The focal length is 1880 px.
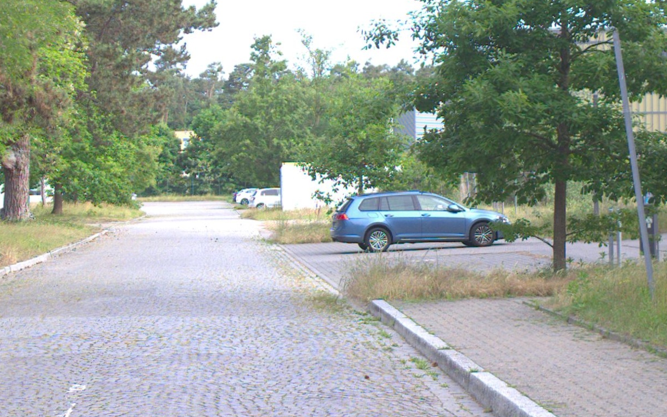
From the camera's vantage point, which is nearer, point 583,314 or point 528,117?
point 583,314

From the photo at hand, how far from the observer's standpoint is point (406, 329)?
2092 cm

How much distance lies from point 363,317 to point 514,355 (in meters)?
6.78

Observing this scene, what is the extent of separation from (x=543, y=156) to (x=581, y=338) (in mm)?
10064

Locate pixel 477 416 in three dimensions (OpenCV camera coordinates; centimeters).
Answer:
(104, 150, 1371)

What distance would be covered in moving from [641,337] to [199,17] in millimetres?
49989

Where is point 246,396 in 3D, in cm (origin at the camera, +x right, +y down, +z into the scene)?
(-65, 140, 1404)

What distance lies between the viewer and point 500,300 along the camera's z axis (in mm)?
23550

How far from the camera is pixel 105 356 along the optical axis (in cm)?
1728

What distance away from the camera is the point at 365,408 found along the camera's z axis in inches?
547

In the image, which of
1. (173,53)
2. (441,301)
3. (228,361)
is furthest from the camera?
(173,53)

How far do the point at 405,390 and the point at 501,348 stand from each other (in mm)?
2315

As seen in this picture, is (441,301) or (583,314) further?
(441,301)

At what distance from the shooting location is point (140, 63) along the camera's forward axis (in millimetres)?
59805

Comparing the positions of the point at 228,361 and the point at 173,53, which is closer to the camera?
the point at 228,361

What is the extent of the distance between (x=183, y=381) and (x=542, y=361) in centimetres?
305

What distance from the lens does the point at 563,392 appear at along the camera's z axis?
44.5 feet

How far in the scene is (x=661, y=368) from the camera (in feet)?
48.7

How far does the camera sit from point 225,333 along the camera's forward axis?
66.3ft

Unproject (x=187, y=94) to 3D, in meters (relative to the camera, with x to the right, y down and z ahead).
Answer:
(-5.83, -4.51, 74.89)

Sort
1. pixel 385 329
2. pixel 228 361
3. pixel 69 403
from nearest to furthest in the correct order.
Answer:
1. pixel 69 403
2. pixel 228 361
3. pixel 385 329

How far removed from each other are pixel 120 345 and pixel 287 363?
2.31 metres

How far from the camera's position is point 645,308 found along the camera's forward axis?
1861 cm
